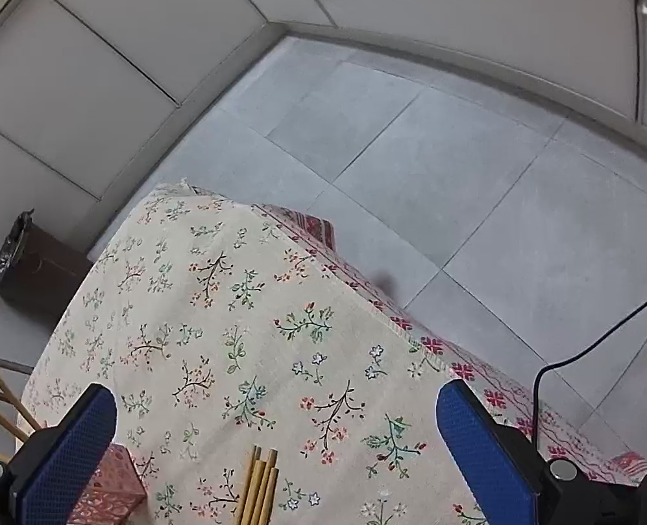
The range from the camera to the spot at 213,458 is 295 millimetres.
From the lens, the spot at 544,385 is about 428 millimetres away.
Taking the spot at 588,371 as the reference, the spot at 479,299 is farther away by 118 millimetres.
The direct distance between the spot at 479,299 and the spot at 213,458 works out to 396 millimetres.
